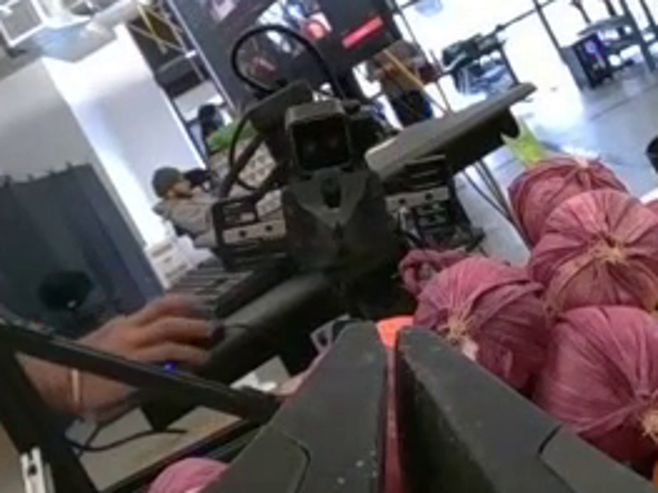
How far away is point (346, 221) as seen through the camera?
0.55 meters

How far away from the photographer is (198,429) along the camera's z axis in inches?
36.49

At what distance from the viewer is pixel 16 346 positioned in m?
0.76

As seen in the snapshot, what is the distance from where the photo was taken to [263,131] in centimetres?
64.7

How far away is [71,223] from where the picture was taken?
5.03 meters

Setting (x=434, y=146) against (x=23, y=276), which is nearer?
(x=434, y=146)

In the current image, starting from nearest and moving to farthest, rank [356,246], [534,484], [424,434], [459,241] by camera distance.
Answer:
[534,484], [424,434], [356,246], [459,241]

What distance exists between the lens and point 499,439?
0.242 ft

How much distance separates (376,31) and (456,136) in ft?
0.62

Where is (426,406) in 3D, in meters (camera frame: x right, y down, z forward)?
(0.011, 0.017, 0.090)

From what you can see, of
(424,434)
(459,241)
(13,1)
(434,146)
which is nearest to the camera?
(424,434)

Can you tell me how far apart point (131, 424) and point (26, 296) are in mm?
4228

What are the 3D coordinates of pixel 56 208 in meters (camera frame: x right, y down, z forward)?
(-1.691, -0.234, 5.020)

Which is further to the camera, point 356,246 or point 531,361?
point 356,246

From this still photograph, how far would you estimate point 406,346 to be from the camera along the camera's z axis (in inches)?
3.88

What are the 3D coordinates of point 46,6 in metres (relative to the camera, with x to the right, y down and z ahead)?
(-1.736, -1.474, 4.915)

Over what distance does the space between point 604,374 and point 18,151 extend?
203.72 inches

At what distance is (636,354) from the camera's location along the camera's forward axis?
0.789ft

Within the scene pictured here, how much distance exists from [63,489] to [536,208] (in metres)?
0.62

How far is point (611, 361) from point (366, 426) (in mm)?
193

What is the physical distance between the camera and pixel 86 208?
5057 millimetres

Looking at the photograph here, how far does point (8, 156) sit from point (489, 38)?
120.03 inches

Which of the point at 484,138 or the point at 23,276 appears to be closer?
the point at 484,138
